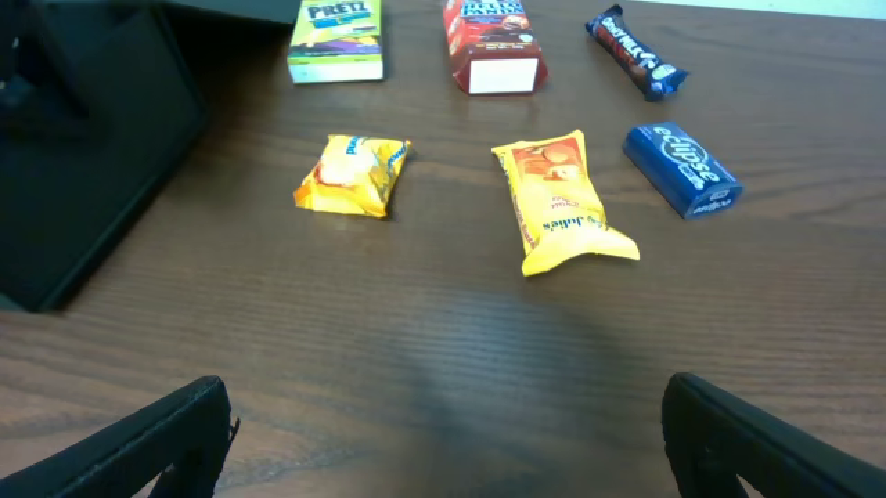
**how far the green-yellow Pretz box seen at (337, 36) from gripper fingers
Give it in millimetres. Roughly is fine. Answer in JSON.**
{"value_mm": 374}

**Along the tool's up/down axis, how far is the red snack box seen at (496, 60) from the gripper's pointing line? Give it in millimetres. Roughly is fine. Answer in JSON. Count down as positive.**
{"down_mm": -58}

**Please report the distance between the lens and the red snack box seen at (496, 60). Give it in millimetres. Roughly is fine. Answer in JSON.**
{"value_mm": 359}

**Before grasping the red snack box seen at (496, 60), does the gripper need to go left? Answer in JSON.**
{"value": false}

